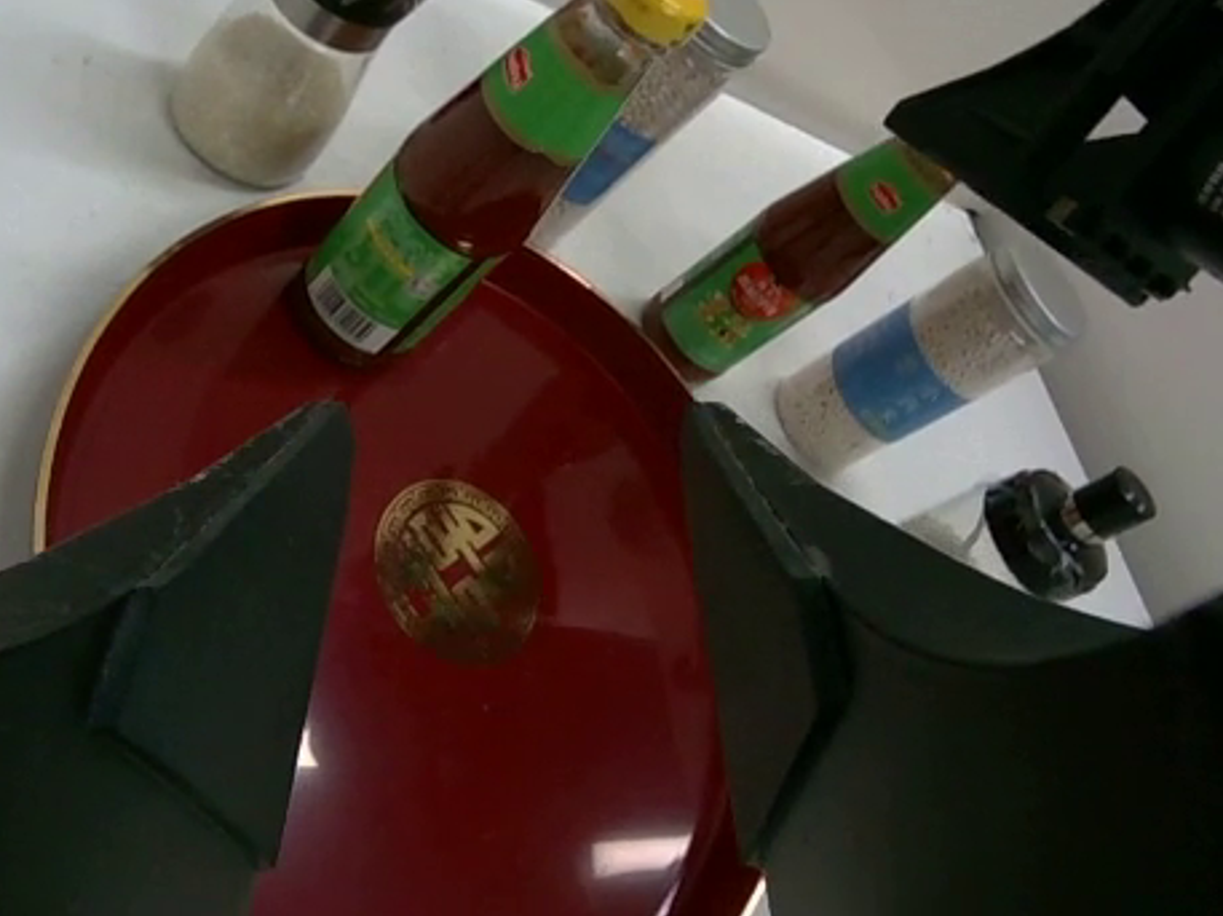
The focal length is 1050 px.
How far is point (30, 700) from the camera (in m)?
0.062
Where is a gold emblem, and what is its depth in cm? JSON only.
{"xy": [453, 561], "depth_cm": 38.1}
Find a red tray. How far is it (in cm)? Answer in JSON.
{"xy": [507, 764], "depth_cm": 35.1}
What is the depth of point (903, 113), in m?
0.398
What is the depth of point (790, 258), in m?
0.465
